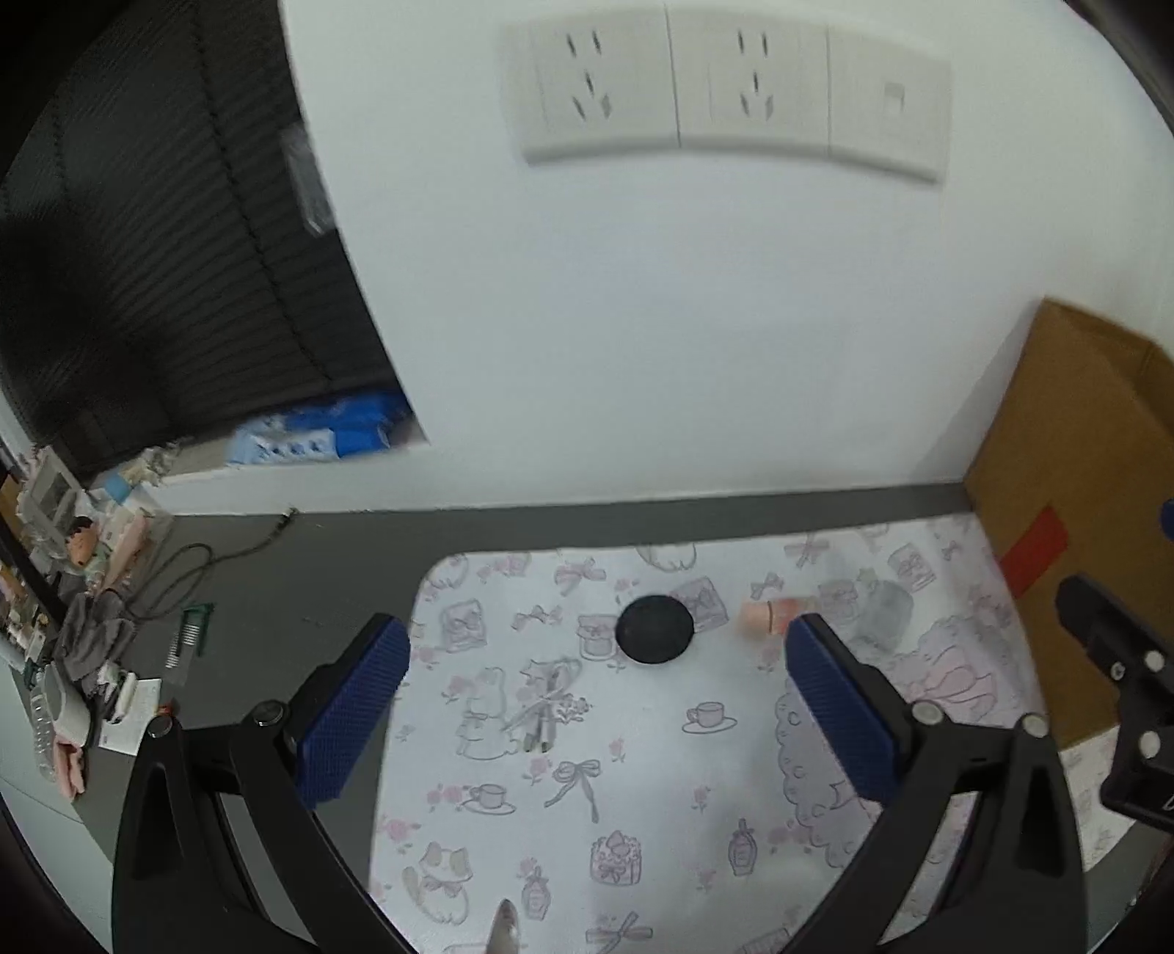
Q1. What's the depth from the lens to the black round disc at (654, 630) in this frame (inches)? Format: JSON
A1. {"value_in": 11.7}

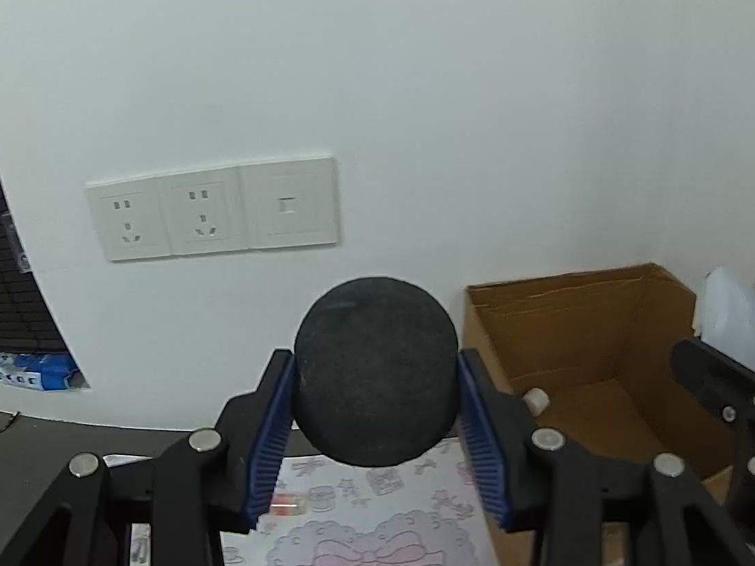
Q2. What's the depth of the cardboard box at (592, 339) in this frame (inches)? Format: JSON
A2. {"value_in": 19.6}

